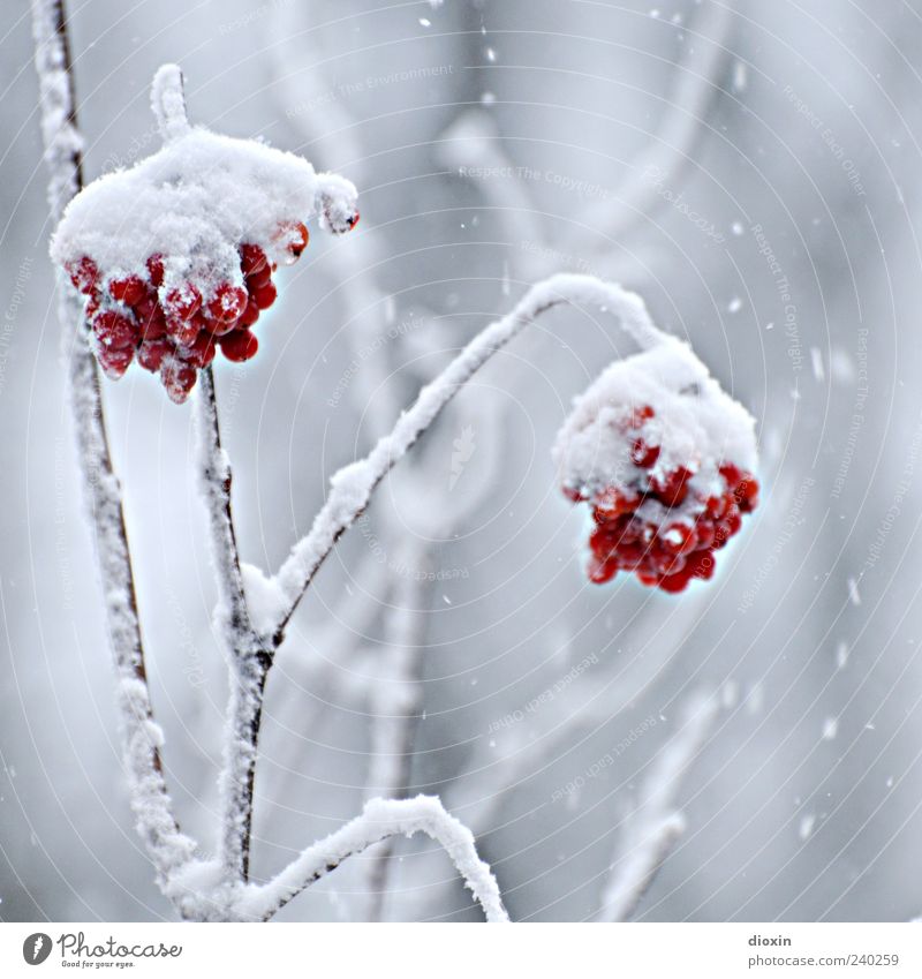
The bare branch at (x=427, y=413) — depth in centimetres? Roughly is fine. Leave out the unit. 30
